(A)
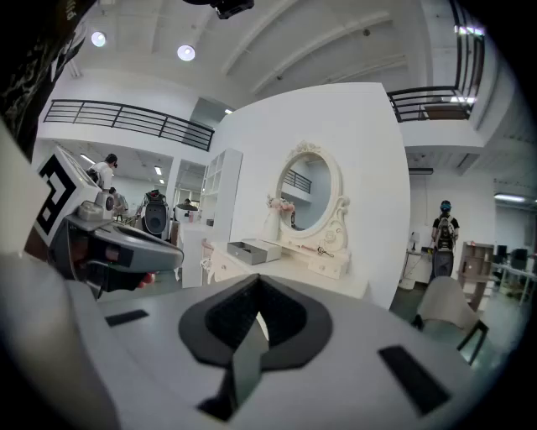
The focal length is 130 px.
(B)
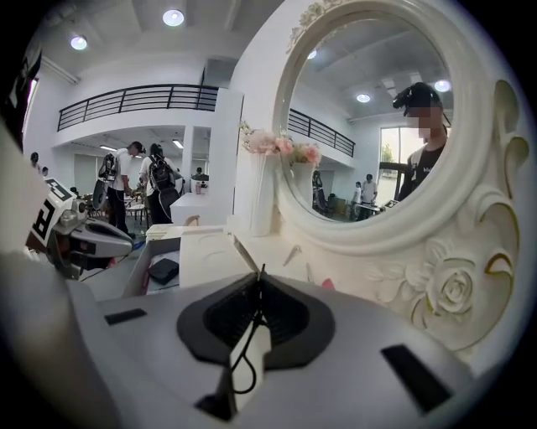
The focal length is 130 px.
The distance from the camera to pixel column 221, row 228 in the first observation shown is 158 cm.
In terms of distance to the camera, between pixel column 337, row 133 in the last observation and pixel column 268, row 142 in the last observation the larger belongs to pixel column 337, row 133 in the last observation.
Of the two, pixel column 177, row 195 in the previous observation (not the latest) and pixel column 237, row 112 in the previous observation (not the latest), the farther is pixel column 177, row 195 in the previous observation (not the latest).
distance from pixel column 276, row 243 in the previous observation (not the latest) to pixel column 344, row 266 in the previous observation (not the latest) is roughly 43 cm
